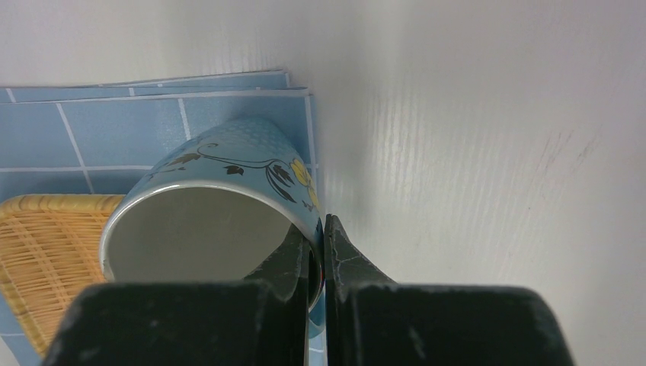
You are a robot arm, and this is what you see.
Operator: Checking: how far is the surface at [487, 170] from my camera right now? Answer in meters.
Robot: Around 0.214 meters.
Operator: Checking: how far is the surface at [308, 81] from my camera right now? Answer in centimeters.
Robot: Around 19.7 centimeters.
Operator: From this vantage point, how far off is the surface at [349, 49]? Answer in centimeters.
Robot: Around 18.8 centimeters.
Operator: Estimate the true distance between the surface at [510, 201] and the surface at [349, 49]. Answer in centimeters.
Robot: Around 14.7 centimeters.
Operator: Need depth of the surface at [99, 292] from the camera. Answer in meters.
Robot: Around 0.034 meters.
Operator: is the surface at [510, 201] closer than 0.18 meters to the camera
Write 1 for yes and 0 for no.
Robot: 0
